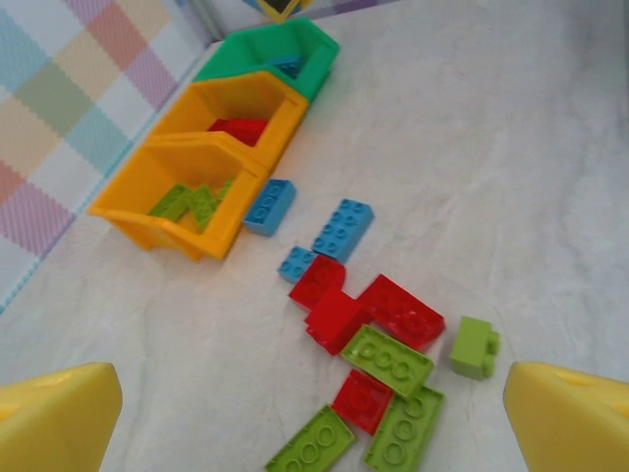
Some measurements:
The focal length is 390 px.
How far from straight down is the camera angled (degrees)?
43
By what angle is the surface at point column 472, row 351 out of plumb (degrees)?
88
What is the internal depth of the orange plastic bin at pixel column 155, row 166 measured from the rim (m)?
0.075
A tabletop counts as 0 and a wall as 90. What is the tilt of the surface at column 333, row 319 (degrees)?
2
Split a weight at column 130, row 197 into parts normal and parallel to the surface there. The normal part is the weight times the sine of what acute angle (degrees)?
5
